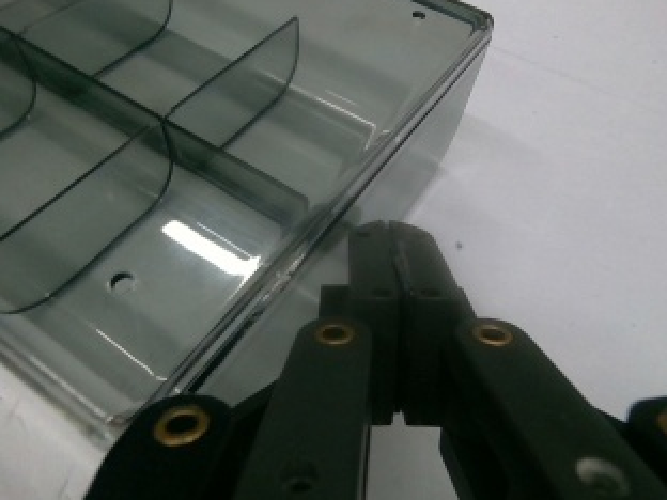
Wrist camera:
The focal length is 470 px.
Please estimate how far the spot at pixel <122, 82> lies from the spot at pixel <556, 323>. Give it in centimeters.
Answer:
Straight line: 16.4 cm.
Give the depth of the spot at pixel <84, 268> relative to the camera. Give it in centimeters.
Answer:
About 12.5 cm from the camera.
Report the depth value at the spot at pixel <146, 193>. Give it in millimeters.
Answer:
The depth is 138 mm.
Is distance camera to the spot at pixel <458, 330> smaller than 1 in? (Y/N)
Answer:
N
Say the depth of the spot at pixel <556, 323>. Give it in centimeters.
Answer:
Somewhere near 12.5 cm.
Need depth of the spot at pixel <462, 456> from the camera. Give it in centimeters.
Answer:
Close to 6.8 cm.
